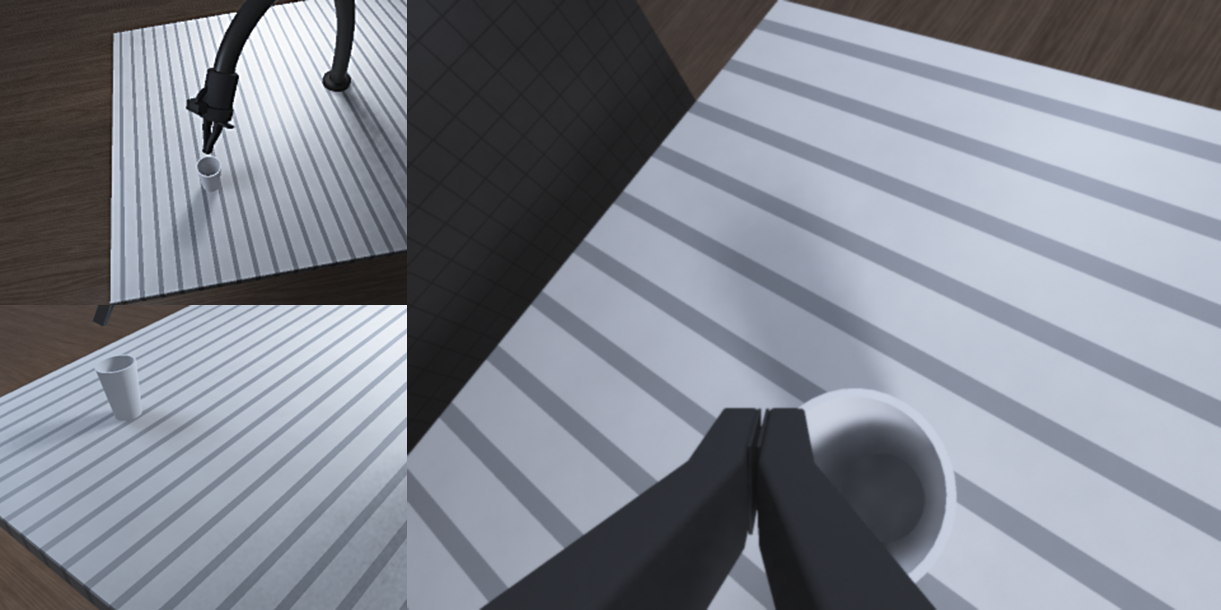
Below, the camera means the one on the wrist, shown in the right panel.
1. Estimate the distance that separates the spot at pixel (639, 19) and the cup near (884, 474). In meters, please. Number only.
0.581
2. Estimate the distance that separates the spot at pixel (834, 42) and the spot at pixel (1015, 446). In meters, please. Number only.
0.311
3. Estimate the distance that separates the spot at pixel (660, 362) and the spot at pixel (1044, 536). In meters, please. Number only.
0.227
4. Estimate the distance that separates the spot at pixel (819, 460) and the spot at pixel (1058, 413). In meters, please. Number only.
0.122
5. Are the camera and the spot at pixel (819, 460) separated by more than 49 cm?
no
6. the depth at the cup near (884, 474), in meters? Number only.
0.248
